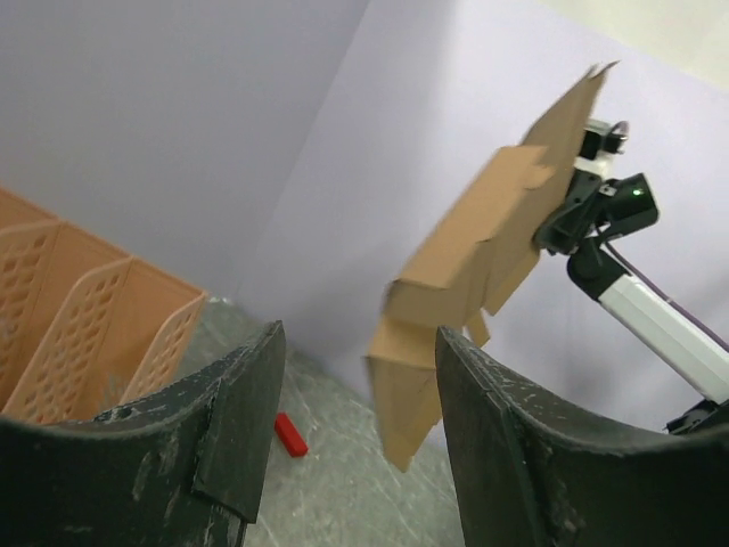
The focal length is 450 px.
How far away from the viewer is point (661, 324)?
55.5 centimetres

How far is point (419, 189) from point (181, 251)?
0.500 m

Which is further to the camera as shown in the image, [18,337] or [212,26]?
[212,26]

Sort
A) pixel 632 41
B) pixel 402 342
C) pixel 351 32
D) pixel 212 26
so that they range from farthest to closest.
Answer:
pixel 351 32 > pixel 632 41 > pixel 212 26 > pixel 402 342

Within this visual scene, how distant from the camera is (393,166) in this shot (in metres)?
0.962

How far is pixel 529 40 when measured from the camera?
2.820 ft

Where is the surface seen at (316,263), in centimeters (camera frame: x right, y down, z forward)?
(-11.0, -2.9, 103.6)

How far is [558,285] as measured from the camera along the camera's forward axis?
88.0cm

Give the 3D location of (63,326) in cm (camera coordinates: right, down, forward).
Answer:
(-25.8, 4.3, 37.9)

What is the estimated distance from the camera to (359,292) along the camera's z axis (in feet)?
3.310

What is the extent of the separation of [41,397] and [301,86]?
72.9cm

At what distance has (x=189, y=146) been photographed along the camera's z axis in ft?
2.453

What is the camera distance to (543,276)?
2.909ft

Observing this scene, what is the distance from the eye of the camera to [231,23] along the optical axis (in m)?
0.689

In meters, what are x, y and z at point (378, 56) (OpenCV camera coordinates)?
(0.033, -0.472, 0.951)

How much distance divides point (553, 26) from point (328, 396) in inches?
33.32

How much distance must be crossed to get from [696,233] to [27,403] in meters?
1.020

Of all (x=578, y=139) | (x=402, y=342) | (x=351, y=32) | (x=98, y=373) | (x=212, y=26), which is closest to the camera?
(x=402, y=342)

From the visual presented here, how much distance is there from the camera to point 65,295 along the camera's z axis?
1.484 ft

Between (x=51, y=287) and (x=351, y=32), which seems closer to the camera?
(x=51, y=287)

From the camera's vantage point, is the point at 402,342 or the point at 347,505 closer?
the point at 402,342

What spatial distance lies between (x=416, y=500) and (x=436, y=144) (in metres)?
0.683

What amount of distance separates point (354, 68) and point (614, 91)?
0.521 metres
